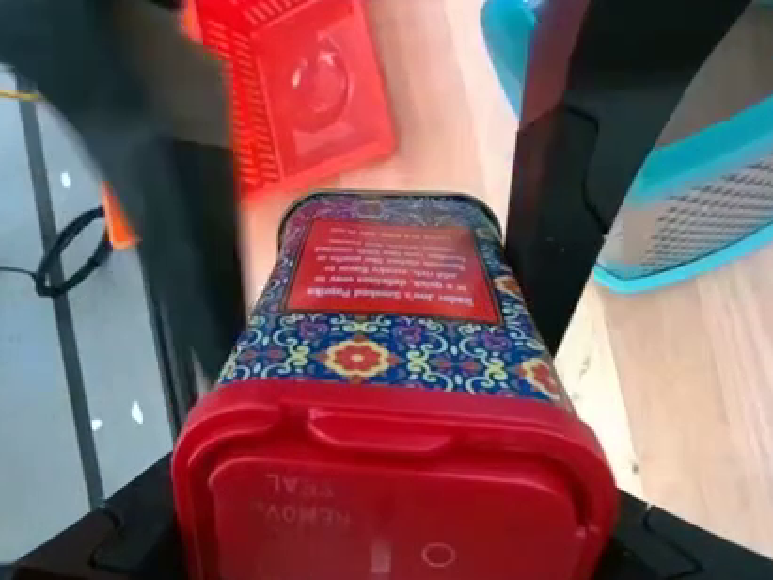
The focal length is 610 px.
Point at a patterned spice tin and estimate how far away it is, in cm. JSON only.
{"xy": [388, 339], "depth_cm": 7.1}
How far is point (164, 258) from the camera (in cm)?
10.1
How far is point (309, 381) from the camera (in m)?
0.06
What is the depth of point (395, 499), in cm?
6.1
